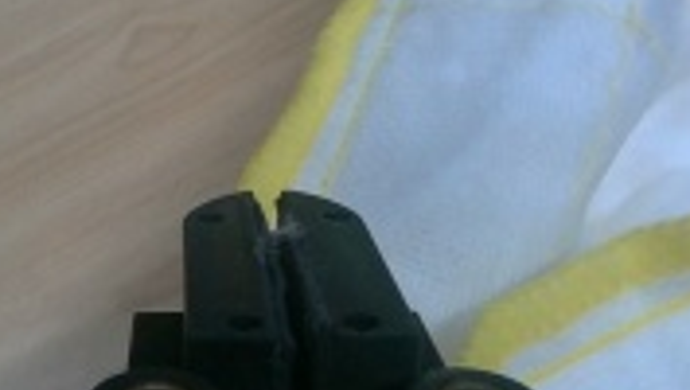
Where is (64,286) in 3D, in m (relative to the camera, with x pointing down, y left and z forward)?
(0.018, 0.056, 0.162)

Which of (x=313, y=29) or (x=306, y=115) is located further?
(x=313, y=29)

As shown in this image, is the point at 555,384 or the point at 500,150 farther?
the point at 500,150

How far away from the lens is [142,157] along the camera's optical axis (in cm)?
18.0

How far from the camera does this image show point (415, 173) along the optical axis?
6.62 inches

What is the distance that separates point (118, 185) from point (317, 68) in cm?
4.8

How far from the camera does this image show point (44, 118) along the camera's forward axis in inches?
7.24

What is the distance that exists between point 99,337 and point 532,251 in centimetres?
8.2

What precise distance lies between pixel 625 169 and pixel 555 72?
0.081ft

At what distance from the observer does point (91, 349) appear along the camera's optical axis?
6.09 inches

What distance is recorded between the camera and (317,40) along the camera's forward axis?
7.23 inches

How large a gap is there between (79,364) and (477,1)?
4.33 inches

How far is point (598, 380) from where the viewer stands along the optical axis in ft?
0.487

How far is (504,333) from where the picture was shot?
0.153m

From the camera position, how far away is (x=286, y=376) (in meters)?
0.083

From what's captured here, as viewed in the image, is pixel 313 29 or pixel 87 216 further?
pixel 313 29

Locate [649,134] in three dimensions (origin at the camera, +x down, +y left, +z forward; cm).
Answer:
(-1.2, -6.1, 18.8)

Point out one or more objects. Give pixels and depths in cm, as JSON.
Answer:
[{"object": "cloth", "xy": [610, 79], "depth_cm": 17.8}]
